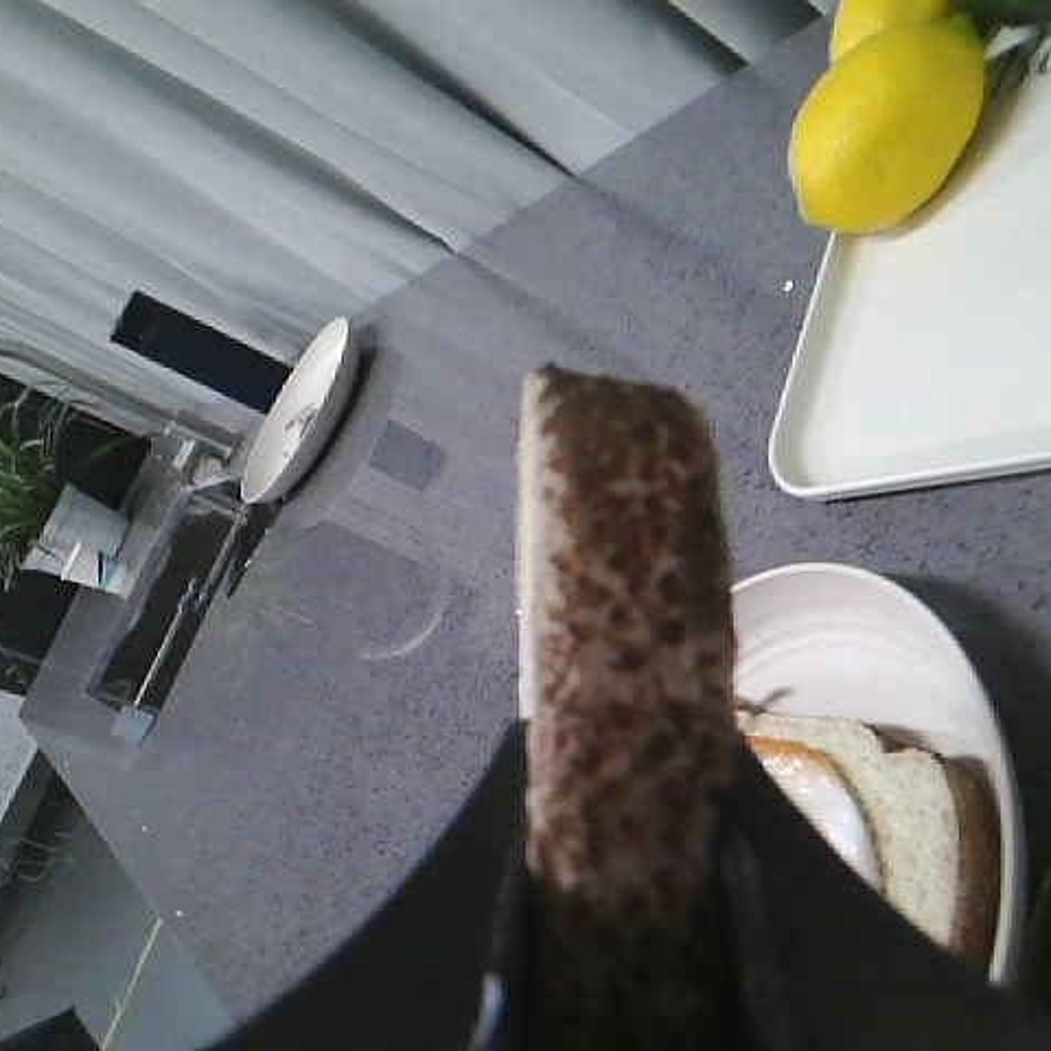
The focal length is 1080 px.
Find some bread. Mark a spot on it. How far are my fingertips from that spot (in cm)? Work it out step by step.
Where the fingertips would meet: pixel (636, 796), depth ~ 11.7 cm
Bread: pixel (622, 660), depth ~ 9.0 cm
Forward = object depth - fingertip depth = 9.0 - 11.7 = -2.7 cm
Right of the fingertips ~ -0.2 cm
Down from the fingertips ~ -1.9 cm
Straight-line distance = sqrt(forward**2 + right**2 + down**2) = sqrt((-2.7)**2 + (-0.2)**2 + (-1.9)**2) = 3.3 cm
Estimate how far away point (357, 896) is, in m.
0.574
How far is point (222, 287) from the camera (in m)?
1.294
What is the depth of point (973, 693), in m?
0.276
